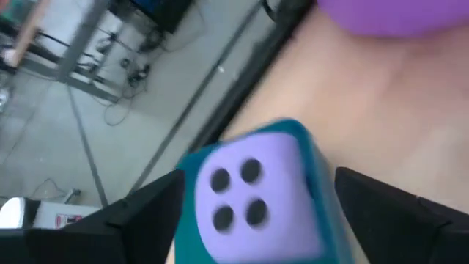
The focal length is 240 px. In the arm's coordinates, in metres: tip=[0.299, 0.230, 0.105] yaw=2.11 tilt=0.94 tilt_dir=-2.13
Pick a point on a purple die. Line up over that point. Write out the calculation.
Purple die: at (256, 198)
Where the gripper would land: (281, 187)
Offset right in the image: about -0.015 m
Offset up in the image: about -0.004 m
Image right, in the arm's axes = (cos(yaw), sin(yaw)) = (cos(2.11), sin(2.11)) = (-0.513, 0.858)
Image up, in the arm's axes = (-sin(yaw), cos(yaw)) = (-0.858, -0.513)
Move = offset right * image right + offset up * image up = -0.015 * (-0.513, 0.858) + (-0.004) * (-0.858, -0.513) = (0.011, -0.011) m
New position = tip + move = (0.299, 0.230) + (0.011, -0.011) = (0.310, 0.219) m
Distance to move = sqrt(0.011^2 + (-0.011)^2) = 0.016 m
Lined up before the move (within 0.02 m)? 0.016 < 0.02, so yes
